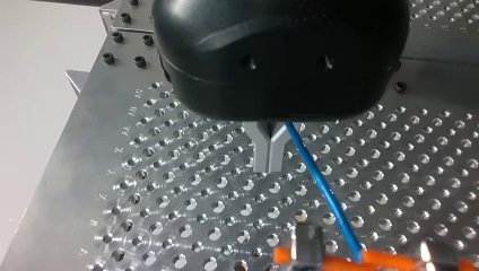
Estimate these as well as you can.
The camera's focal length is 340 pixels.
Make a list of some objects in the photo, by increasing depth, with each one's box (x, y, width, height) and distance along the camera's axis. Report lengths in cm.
- black metal bolt: [134, 56, 12, 12], 31.7 cm
- black metal bolt: [103, 53, 12, 11], 31.9 cm
- black metal bolt: [394, 81, 13, 13], 32.0 cm
- black metal bolt: [142, 35, 12, 11], 33.5 cm
- black metal bolt: [112, 32, 11, 11], 33.5 cm
- black metal bolt: [121, 12, 10, 12], 35.4 cm

